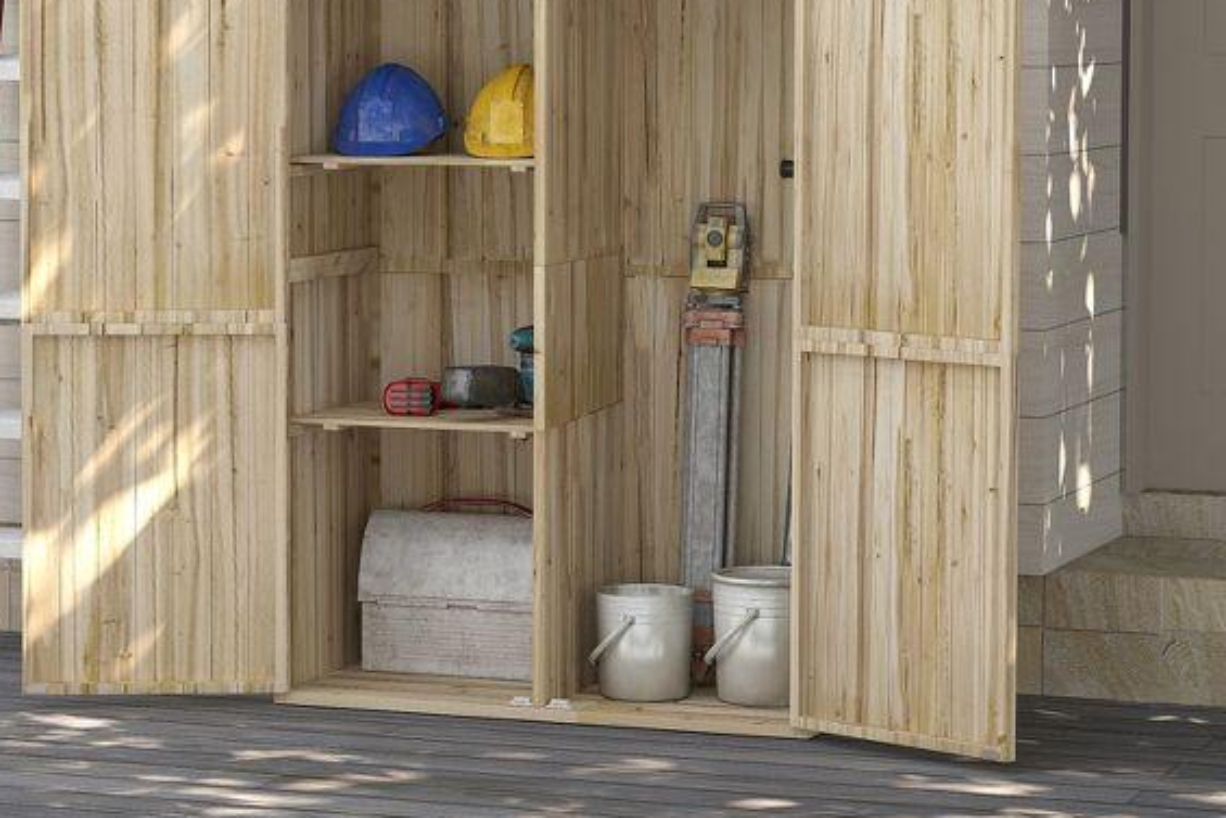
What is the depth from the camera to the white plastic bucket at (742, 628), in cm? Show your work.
Opposite edges: (748, 566), (747, 707)
Physical size parallel to the image plane ≈ 30.3 cm
Size in pixels = √((748 − 747)² + (707 − 566)²) = 141 px
Focal length ≈ 3050 px
Depth = focal length × physical size / size in pixels = 3050 × 30.3 / 141 = 655.4 cm
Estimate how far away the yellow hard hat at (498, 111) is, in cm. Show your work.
Opposite edges: (509, 65), (509, 160)
Physical size parallel to the image plane ≈ 20.8 cm
Size in pixels = 160 − 65 = 95 px
Depth = focal length × physical size / size in pixels = 3050 × 20.8 / 95 = 667.8 cm
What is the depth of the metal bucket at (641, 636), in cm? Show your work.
Opposite edges: (641, 583), (641, 703)
Physical size parallel to the image plane ≈ 26.2 cm
Size in pixels = 703 − 583 = 120 px
Depth = focal length × physical size / size in pixels = 3050 × 26.2 / 120 = 665.9 cm
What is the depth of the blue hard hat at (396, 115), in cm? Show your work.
Opposite edges: (336, 122), (446, 121)
Physical size parallel to the image plane ≈ 24.6 cm
Size in pixels = √((446 − 336)² + (122 − 121)²) = 110 px
Depth = focal length × physical size / size in pixels = 3050 × 24.6 / 110 = 682.1 cm
